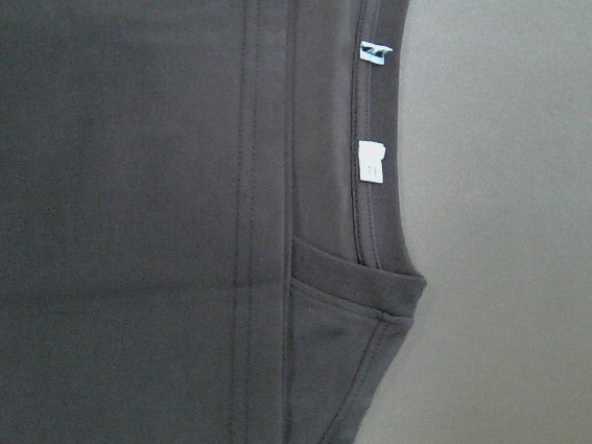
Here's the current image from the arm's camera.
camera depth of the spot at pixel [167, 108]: 8.3 in
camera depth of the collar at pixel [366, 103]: 9.1 in
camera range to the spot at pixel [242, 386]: 7.9 in
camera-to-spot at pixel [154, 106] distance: 8.2 in
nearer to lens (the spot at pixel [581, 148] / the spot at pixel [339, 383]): the spot at pixel [339, 383]
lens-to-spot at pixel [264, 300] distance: 8.2 in
